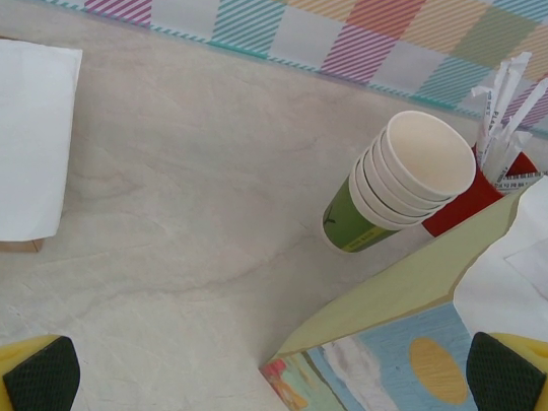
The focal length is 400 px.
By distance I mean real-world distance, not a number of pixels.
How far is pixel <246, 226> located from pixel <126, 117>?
7.6 in
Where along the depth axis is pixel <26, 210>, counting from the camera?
12.5 in
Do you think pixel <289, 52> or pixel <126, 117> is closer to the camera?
pixel <126, 117>
